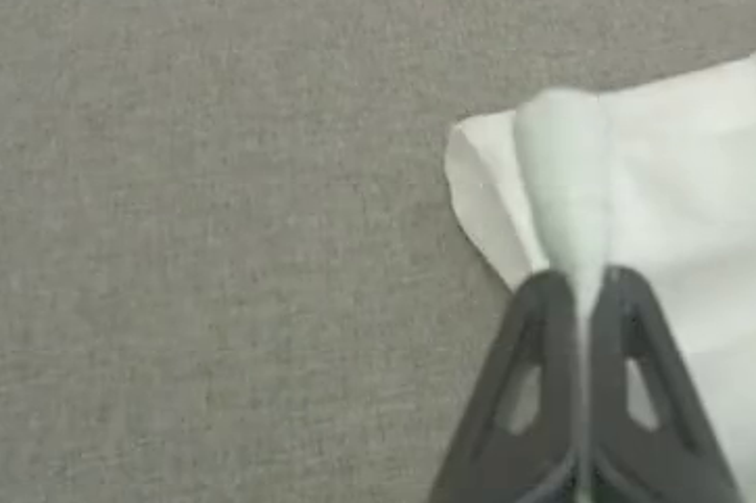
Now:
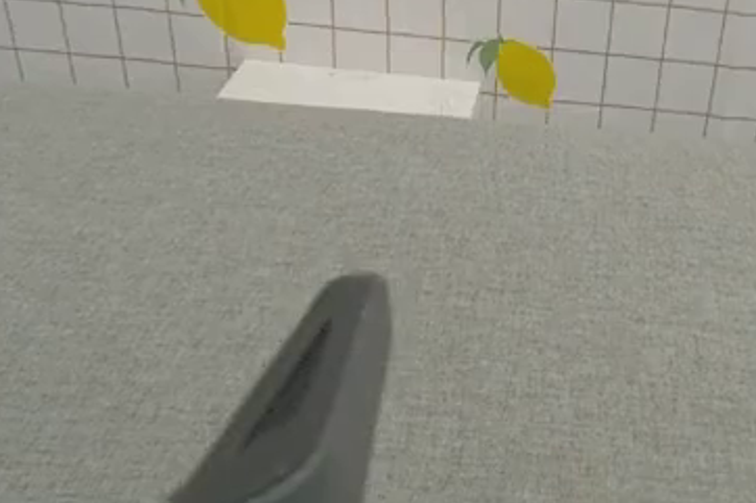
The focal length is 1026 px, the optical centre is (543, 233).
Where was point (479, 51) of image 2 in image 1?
out of view
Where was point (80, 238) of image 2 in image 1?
out of view
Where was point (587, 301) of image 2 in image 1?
[397, 105]
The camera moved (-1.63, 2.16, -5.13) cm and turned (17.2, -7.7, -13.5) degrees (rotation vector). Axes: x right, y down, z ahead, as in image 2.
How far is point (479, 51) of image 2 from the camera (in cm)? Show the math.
In image 1: out of view, so can't triangulate
Depth by eye ≈ 93.6 cm
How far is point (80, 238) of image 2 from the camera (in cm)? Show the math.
In image 1: out of view, so can't triangulate
Depth by eye ≈ 33.0 cm
